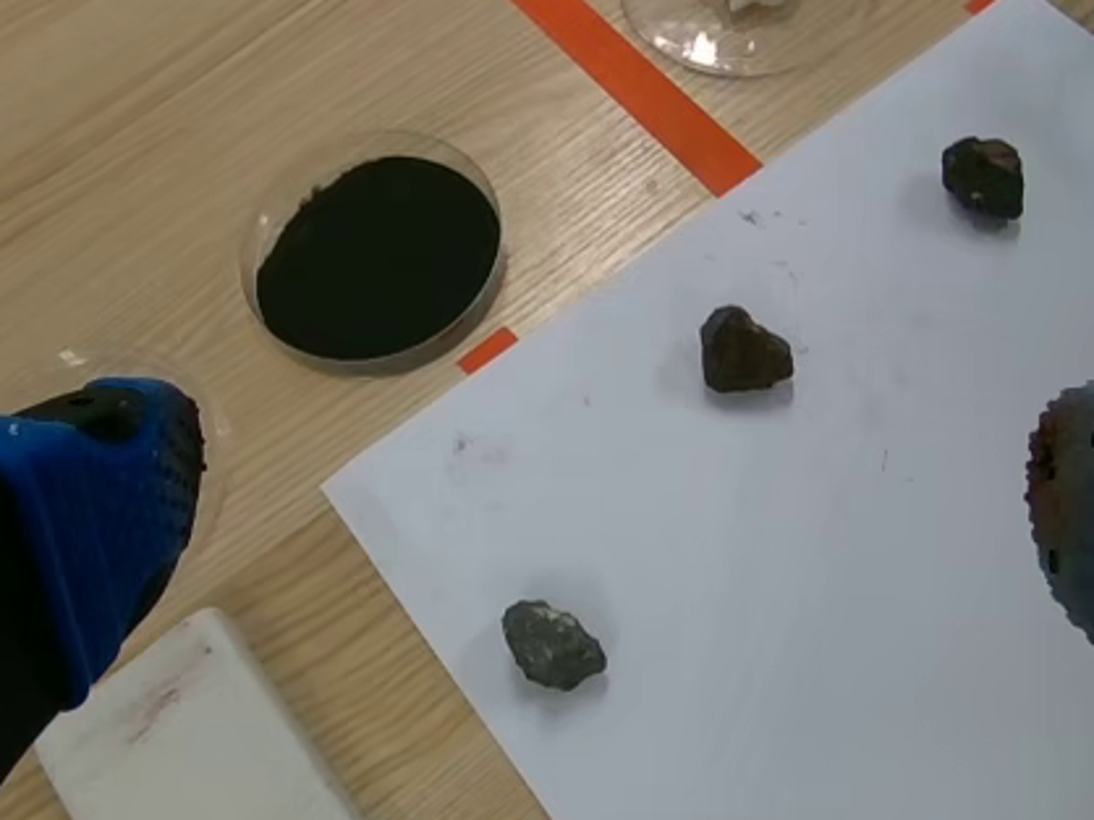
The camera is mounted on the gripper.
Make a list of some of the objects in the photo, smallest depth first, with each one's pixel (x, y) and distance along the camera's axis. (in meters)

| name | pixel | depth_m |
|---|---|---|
| dark brown rock | [548, 643] | 0.273 |
| dark brown rock | [739, 354] | 0.301 |
| dark brown rock | [985, 176] | 0.315 |
| orange tape strip | [495, 344] | 0.332 |
| black powder | [383, 258] | 0.346 |

